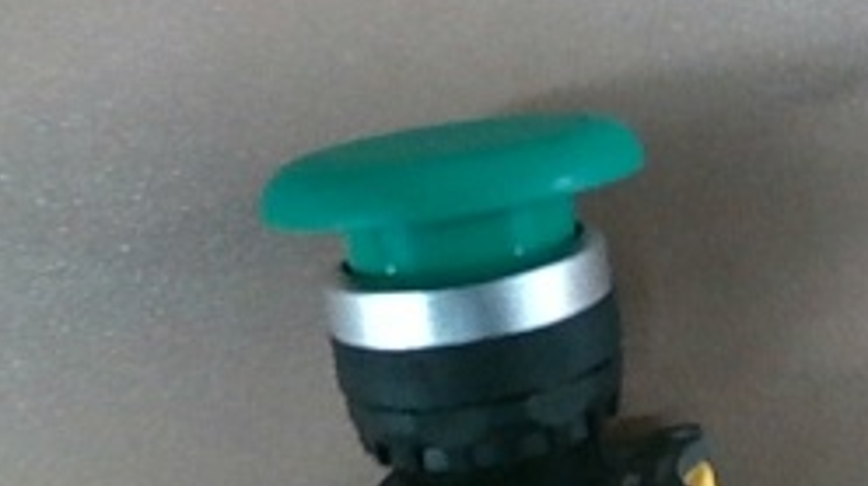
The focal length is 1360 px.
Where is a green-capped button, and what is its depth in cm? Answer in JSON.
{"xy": [456, 201], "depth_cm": 13.3}
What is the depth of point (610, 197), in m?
0.16
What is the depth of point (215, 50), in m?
0.17
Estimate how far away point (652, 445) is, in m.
0.15
